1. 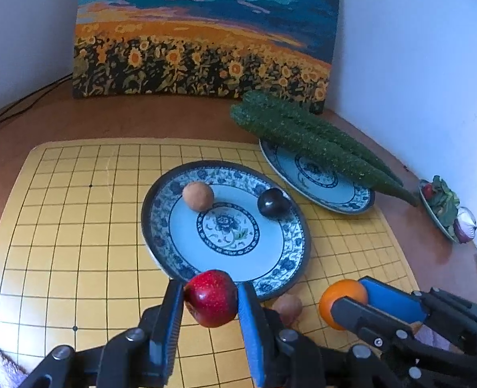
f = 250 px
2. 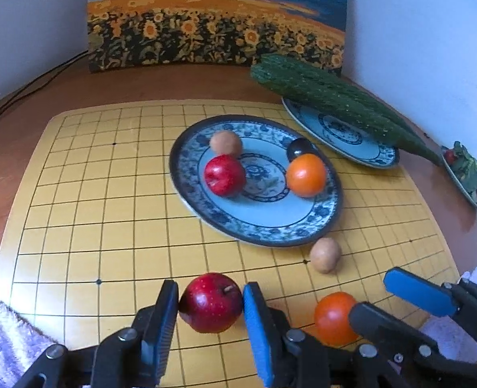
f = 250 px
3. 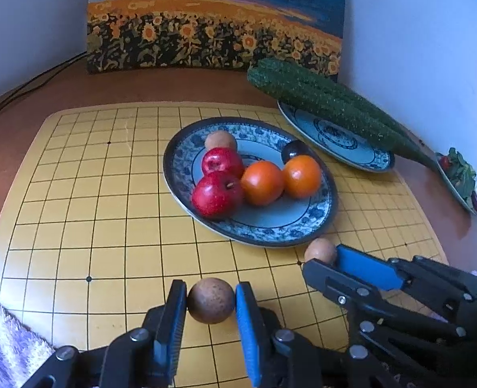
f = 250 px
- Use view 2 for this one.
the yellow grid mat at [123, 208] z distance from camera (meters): 0.166
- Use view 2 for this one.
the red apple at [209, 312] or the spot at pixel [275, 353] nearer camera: spot at pixel [275, 353]
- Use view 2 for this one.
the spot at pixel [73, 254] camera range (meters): 0.133
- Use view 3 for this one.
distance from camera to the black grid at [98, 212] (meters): 0.155
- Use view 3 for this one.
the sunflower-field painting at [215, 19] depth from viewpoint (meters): 0.342
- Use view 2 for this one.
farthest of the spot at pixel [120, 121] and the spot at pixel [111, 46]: spot at pixel [111, 46]
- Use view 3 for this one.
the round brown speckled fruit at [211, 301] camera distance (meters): 0.105
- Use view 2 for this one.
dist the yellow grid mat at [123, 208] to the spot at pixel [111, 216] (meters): 0.011
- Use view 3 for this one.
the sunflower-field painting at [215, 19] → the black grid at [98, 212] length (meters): 0.371
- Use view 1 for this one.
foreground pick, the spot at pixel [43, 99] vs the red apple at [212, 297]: red apple at [212, 297]
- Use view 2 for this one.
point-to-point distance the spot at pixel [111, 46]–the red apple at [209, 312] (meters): 0.403
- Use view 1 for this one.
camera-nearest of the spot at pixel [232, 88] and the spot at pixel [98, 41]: spot at pixel [98, 41]
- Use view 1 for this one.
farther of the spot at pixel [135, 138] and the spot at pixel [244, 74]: spot at pixel [244, 74]
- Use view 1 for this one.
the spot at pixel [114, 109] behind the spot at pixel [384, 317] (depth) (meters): 0.210
